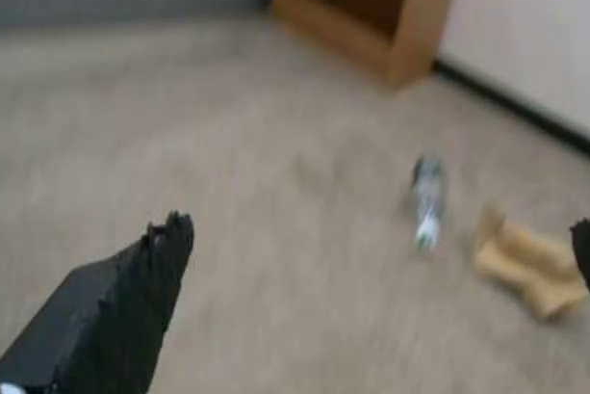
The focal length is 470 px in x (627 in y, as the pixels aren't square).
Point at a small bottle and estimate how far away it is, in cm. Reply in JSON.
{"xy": [428, 185], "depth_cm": 74.9}
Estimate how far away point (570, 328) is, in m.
0.674
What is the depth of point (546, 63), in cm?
127.6
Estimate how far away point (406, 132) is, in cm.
102.7
